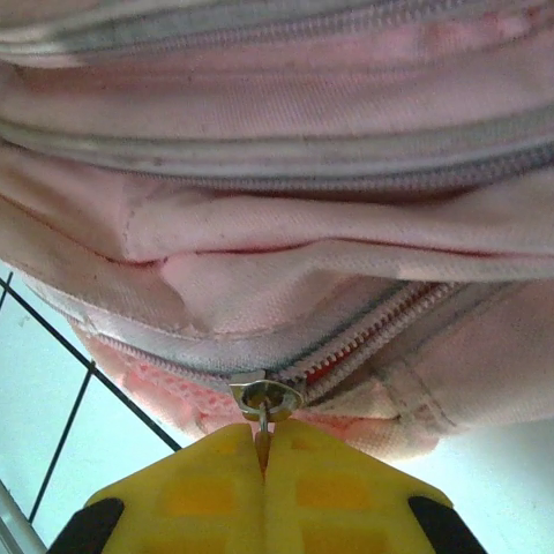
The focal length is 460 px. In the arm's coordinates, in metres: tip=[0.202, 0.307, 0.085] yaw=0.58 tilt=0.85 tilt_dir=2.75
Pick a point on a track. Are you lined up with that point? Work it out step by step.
Track: at (377, 319)
Where the gripper would land if lowered vertically: (378, 418)
Error right in the image ~ 0.026 m
Error up in the image ~ 0.025 m
Image right, in the arm's axes = (cos(yaw), sin(yaw)) = (cos(0.58), sin(0.58)) = (0.836, 0.548)
Image up, in the arm's axes = (-sin(yaw), cos(yaw)) = (-0.548, 0.836)
Move = error right * image right + error up * image up = 0.026 * (0.836, 0.548) + 0.025 * (-0.548, 0.836) = (0.008, 0.035) m
Goal = tip + move = (0.202, 0.307) + (0.008, 0.035) = (0.210, 0.342) m
Distance to move = sqrt(0.008**2 + 0.035**2) = 0.036 m
Lined up (within 0.02 m)? 0.036 >= 0.02, so no
